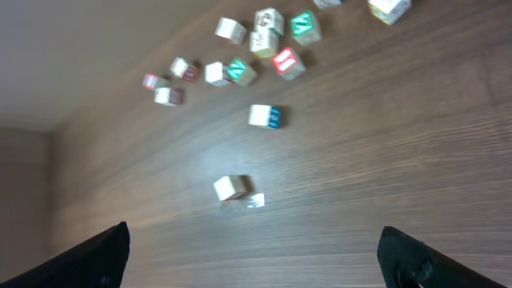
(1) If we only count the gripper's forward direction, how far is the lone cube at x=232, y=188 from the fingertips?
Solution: 25.3 centimetres
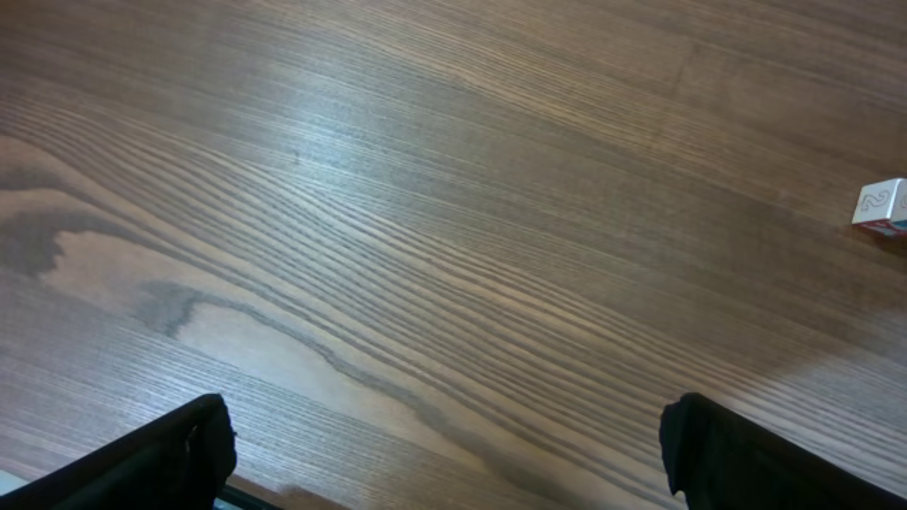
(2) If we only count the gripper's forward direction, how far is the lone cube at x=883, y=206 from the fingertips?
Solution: 23.0 centimetres
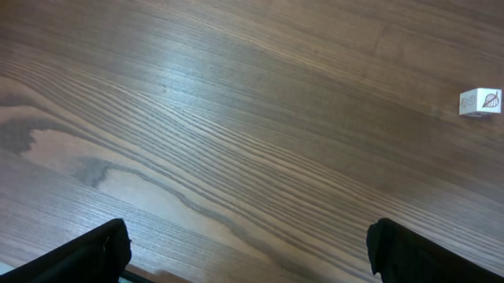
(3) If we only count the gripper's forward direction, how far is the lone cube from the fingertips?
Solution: 23.9 centimetres
